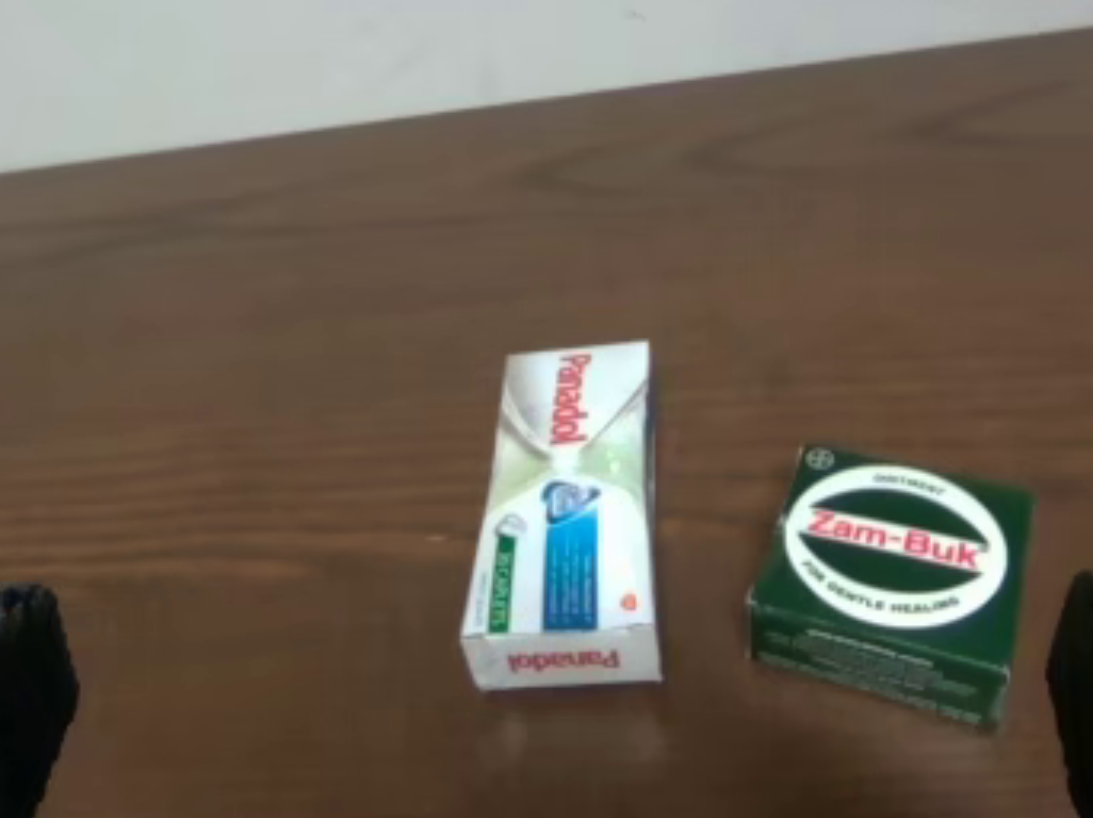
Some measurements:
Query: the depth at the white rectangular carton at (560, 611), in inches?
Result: about 10.6 inches
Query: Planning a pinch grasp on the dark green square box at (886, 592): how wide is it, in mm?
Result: about 61 millimeters
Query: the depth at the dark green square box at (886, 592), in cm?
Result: about 26.0 centimeters
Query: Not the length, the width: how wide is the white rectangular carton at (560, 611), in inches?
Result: about 1.9 inches
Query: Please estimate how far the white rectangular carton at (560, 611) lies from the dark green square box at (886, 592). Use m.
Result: about 0.083 meters
